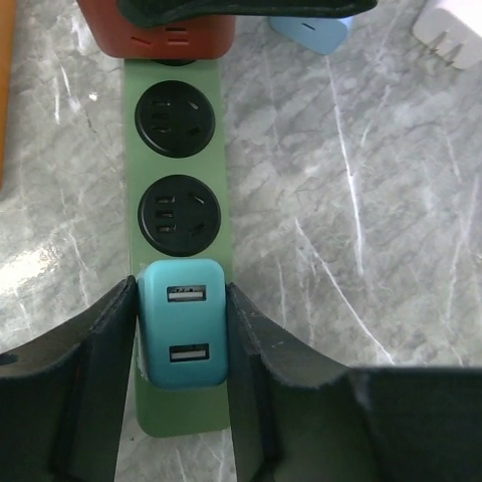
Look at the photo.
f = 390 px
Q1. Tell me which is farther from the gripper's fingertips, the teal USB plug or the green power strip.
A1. the green power strip

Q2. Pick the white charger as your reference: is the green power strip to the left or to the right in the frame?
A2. left

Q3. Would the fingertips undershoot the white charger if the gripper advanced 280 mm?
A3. no

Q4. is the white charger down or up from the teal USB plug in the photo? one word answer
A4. up

